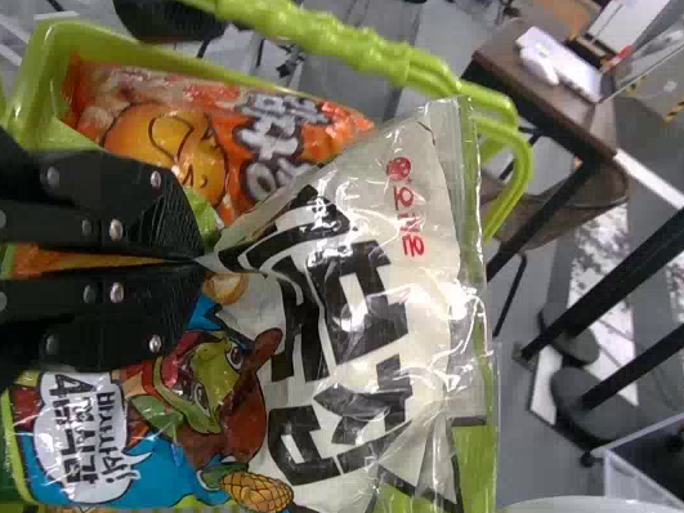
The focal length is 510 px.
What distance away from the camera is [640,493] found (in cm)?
163.8

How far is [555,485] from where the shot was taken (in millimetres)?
1624

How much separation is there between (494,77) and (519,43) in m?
0.255

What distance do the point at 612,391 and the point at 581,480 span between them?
0.341 metres

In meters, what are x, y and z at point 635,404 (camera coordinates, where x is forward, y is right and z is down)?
(2.109, 1.273, 0.642)

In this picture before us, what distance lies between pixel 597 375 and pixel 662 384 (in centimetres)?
48.0

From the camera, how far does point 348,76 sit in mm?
1266

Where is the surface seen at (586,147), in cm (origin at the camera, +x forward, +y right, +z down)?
(98.4, 48.9, -21.9)

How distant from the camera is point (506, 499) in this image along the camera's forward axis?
1524 mm

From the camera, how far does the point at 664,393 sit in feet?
7.429

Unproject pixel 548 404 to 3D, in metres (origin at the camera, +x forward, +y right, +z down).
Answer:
(1.867, 0.779, 0.560)

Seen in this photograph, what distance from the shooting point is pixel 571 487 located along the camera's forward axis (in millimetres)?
1642

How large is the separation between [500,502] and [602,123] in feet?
3.719

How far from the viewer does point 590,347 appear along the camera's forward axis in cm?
215.9

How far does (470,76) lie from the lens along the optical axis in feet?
3.295

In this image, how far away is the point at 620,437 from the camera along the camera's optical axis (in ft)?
6.023
